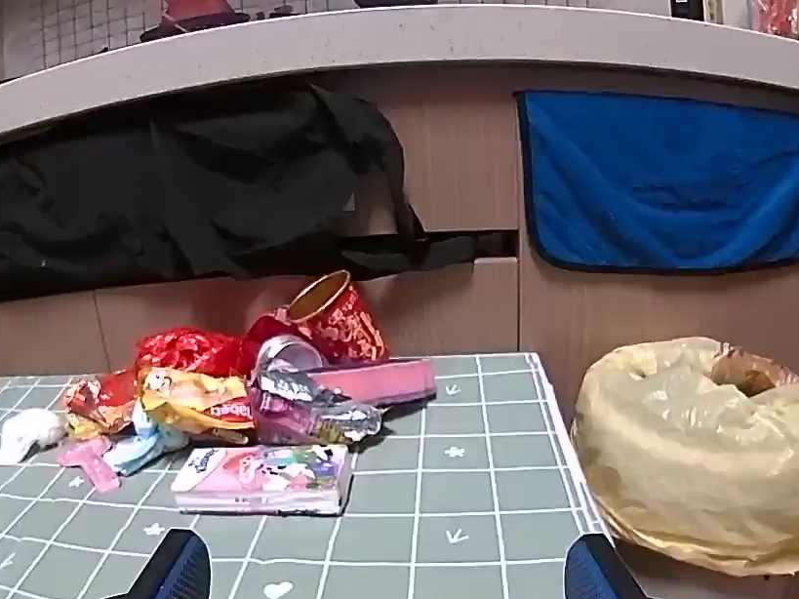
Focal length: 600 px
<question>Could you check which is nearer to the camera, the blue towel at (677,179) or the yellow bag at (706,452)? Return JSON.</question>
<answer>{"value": "yellow bag"}</answer>
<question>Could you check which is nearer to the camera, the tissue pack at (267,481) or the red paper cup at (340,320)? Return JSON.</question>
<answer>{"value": "tissue pack"}</answer>
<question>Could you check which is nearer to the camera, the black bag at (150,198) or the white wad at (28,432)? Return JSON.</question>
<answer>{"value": "white wad"}</answer>
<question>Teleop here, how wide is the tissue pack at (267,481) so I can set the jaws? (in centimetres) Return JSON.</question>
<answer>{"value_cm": 4.4}</answer>
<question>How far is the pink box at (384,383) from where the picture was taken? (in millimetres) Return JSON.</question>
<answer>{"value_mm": 464}</answer>
